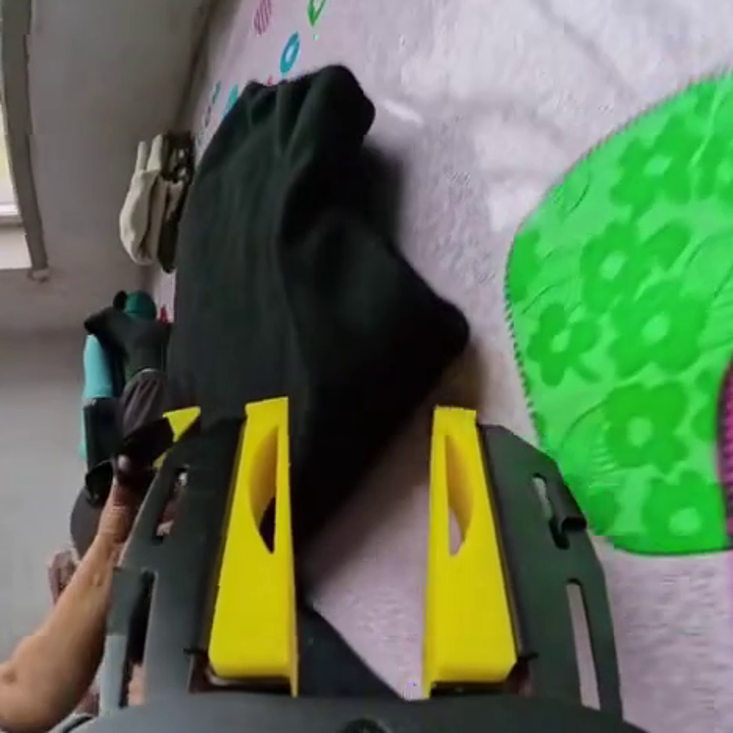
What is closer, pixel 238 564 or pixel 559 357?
pixel 238 564

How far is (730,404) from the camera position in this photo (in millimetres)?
105

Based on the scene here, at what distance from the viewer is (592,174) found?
0.144m

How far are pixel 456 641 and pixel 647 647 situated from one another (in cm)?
11.7

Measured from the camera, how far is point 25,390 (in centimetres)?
182.0

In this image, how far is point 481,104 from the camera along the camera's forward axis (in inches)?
7.44

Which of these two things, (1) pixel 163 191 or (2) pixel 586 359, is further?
(1) pixel 163 191

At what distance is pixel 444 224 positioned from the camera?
0.215 meters

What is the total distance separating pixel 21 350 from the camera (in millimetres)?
1859

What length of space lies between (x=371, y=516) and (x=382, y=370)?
117mm

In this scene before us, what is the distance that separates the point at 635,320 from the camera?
133 millimetres

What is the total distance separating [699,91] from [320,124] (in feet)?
0.555

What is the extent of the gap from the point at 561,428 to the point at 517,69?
0.514 ft

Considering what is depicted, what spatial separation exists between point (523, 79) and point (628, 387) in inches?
5.44

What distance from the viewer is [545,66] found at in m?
0.156

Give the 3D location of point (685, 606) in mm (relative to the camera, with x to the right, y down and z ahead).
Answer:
(106, 77, 110)

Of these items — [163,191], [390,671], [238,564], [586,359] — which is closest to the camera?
[238,564]

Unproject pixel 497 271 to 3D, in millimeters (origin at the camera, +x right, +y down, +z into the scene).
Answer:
(57, -42, 186)

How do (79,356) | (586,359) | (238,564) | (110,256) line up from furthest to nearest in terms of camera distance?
1. (79,356)
2. (110,256)
3. (586,359)
4. (238,564)

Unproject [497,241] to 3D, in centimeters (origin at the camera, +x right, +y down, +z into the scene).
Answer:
(5.7, -5.5, 18.6)

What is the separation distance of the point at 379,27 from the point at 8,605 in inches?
95.98

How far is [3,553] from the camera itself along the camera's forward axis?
1.524 m
